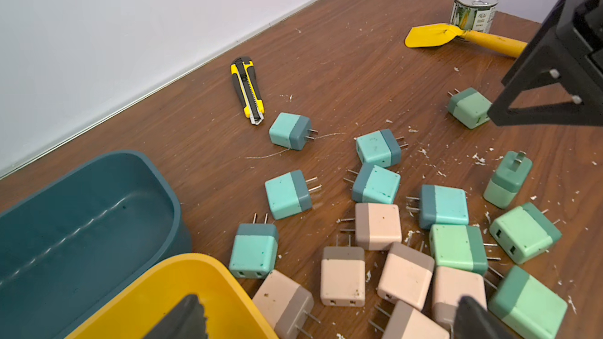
Suppose the teal plug @ <512, 173> and a cup placed at the exact middle of the image trade positions. Which way does the cup travel, left or right?
=> right
Which side of centre, left or right, is the only one the teal plug @ <512, 173> is present in?
=> right
